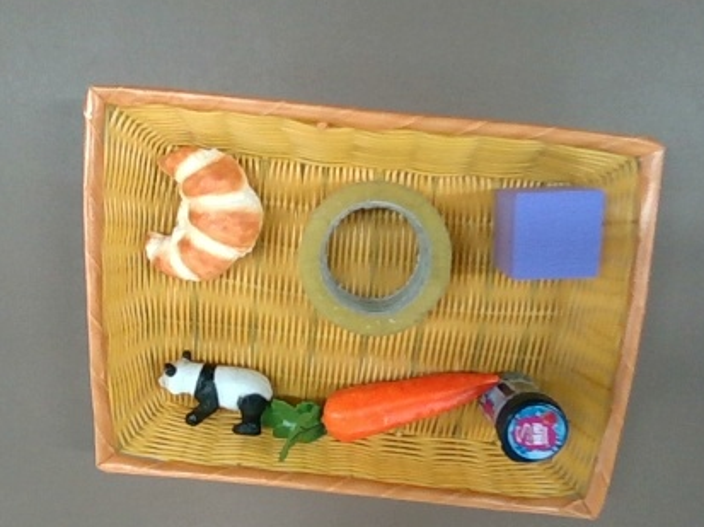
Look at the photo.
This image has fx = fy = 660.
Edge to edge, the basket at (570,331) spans 0.28 m.
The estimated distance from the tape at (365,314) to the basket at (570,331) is 0.17 m.
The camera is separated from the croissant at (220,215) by 0.47 m.
